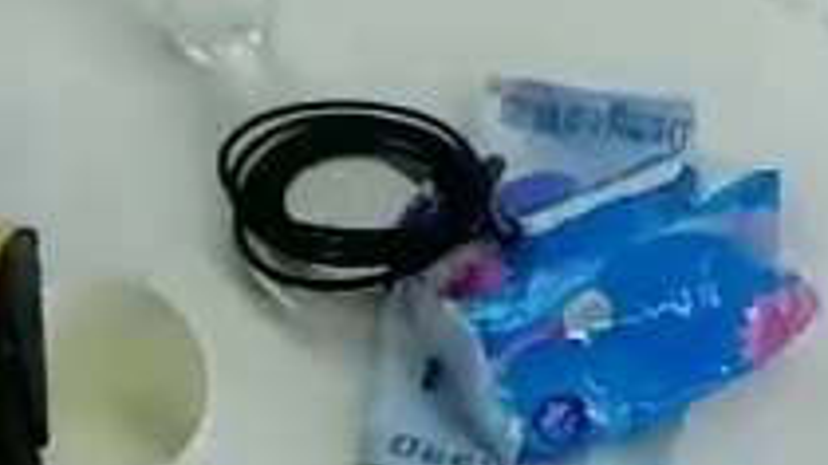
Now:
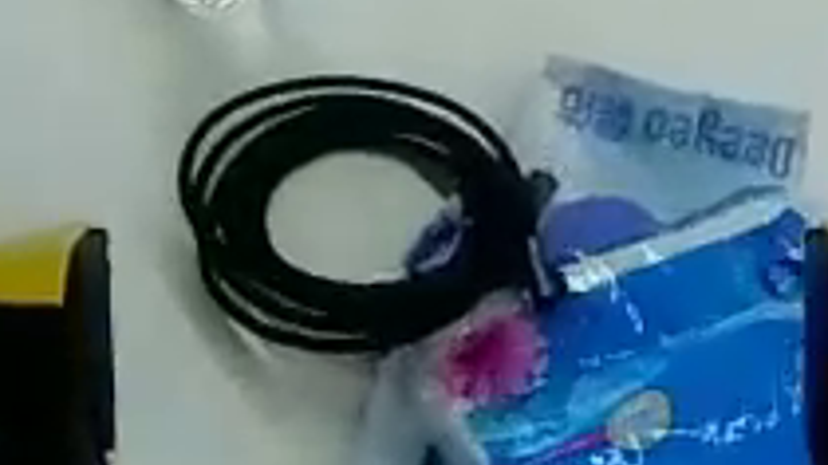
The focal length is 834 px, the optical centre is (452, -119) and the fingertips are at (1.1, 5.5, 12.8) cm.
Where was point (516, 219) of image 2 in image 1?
[477, 190]
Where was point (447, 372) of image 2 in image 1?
[438, 298]
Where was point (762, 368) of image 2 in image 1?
[673, 267]
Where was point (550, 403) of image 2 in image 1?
[516, 294]
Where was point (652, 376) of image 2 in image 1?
[591, 274]
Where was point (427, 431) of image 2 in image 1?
[429, 345]
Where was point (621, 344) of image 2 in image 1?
[566, 265]
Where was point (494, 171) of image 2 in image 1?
[459, 159]
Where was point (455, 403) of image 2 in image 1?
[449, 308]
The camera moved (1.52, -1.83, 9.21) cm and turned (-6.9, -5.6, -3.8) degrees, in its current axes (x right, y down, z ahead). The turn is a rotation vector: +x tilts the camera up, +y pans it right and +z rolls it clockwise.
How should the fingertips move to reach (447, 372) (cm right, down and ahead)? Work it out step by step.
In image 1: (438, 298)
Lens distortion: too large to triangulate
Depth ≈ 19.5 cm
Right of the camera ≈ -0.1 cm
Down from the camera ≈ 13.2 cm
From the fingertips = (right, down, depth) - fingertips = (-0.1, 13.2, 19.5) - (1.1, 5.5, 12.8) = (-1.2, 7.7, 6.7) cm
Between the fingers? no
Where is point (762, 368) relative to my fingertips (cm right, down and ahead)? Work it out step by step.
In image 1: (673, 267)
Lens distortion: too large to triangulate
Depth ≈ 17.8 cm
Right of the camera ≈ 8.0 cm
Down from the camera ≈ 12.6 cm
From the fingertips = (right, down, depth) - fingertips = (8.0, 12.6, 17.8) - (1.1, 5.5, 12.8) = (6.9, 7.1, 5.0) cm
Between the fingers? no
